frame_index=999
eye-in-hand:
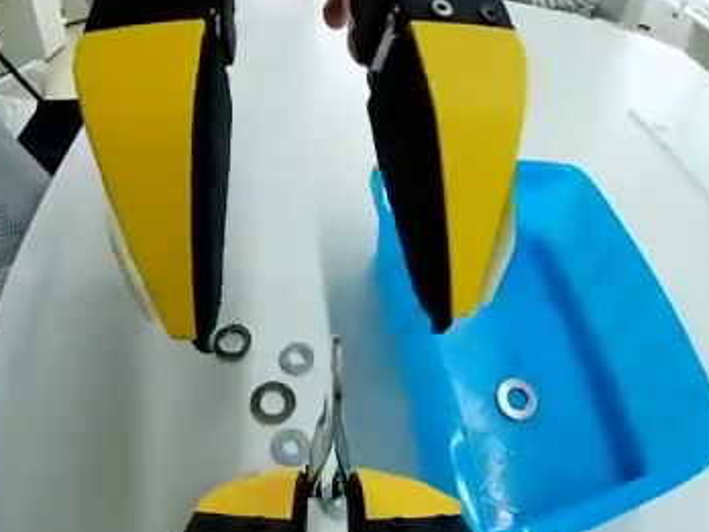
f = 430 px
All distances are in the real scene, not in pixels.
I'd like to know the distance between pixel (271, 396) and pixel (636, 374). 16.9 centimeters
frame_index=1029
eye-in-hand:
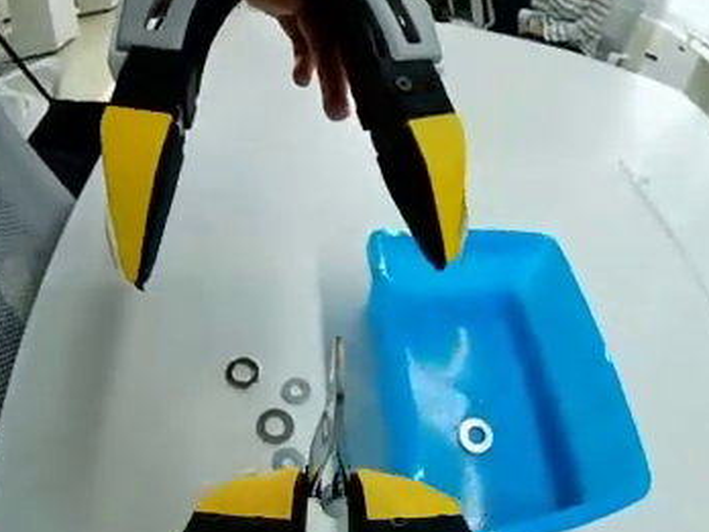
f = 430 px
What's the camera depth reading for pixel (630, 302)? 30.1 centimeters
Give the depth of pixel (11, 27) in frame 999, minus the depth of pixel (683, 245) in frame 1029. 167.8 centimeters
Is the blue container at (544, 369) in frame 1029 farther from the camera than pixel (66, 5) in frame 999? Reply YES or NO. NO
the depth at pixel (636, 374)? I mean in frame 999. 16.7 centimeters
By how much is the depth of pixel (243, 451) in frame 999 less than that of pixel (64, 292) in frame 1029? 8.5 centimeters
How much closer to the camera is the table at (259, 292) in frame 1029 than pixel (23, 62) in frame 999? 203.4 centimeters
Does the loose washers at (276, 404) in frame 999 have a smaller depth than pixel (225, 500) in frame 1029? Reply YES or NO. NO
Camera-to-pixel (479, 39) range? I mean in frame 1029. 69.5 centimeters
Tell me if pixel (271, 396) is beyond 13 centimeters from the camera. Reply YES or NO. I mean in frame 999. YES
